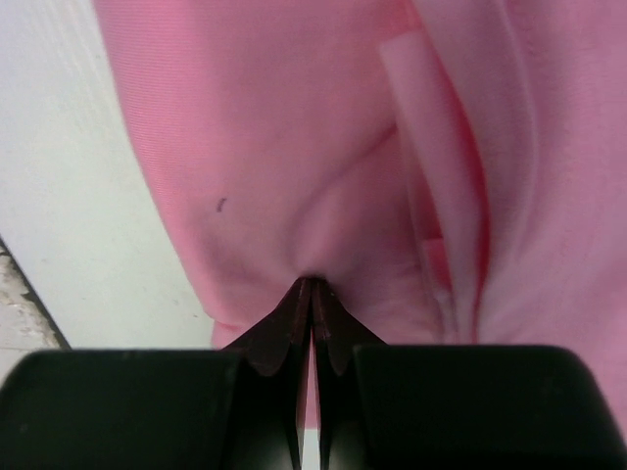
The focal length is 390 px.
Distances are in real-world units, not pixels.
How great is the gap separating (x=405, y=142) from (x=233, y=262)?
0.074 metres

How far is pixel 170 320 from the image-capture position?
0.614 feet

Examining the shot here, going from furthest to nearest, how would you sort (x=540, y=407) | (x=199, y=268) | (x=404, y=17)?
(x=199, y=268) → (x=404, y=17) → (x=540, y=407)

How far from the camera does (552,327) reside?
0.149 metres

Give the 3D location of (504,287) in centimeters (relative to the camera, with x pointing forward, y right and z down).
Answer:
(13.6, 6.9, 1.9)

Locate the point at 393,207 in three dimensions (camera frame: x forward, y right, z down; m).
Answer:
(0.128, 0.028, -0.009)

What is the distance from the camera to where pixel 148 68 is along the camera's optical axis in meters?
0.114

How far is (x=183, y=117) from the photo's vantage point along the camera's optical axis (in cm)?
12.0

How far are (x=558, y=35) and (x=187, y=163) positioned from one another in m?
0.111

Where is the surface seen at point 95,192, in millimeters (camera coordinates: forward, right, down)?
(153, -85, -16)

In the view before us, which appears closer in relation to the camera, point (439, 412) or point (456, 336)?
point (439, 412)

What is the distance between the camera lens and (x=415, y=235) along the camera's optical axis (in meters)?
0.131

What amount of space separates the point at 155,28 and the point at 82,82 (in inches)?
1.51

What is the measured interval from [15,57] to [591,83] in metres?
0.179

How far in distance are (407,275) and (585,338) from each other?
0.080 metres

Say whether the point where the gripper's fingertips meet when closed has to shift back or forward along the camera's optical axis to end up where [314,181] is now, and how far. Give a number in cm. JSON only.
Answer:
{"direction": "back", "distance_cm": 2.2}

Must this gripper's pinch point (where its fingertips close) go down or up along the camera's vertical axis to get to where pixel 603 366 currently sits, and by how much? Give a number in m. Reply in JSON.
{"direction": "down", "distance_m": 0.034}

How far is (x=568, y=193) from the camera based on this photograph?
0.396 feet

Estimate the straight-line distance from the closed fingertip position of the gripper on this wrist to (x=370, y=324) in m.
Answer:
0.028

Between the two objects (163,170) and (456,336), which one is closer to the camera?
(163,170)

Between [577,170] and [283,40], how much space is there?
0.096 metres

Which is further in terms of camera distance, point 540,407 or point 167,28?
point 167,28

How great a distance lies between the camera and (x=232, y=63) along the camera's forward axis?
0.111m

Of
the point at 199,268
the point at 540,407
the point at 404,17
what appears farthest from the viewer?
the point at 199,268

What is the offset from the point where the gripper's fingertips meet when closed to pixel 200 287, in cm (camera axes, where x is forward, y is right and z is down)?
(0.5, -4.4, 0.1)

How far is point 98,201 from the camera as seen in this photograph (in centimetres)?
15.5

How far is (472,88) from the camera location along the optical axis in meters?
0.105
